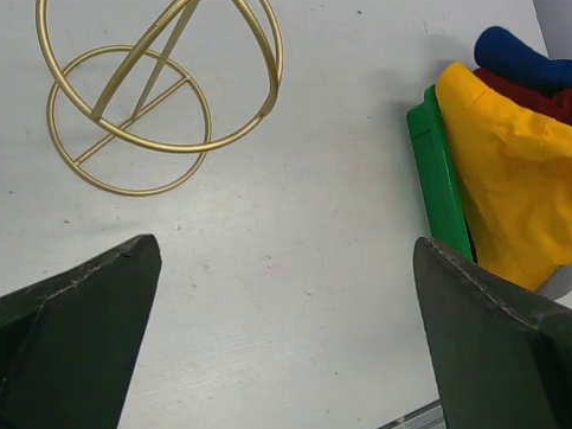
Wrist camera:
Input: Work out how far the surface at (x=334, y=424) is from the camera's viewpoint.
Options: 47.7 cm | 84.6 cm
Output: 47.7 cm
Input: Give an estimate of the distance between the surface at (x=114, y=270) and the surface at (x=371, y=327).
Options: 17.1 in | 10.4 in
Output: 17.1 in
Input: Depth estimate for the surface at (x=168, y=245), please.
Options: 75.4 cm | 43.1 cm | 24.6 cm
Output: 43.1 cm
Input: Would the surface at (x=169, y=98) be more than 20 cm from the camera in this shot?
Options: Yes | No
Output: Yes
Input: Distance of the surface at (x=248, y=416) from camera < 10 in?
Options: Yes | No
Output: No
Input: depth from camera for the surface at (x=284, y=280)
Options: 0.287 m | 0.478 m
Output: 0.478 m
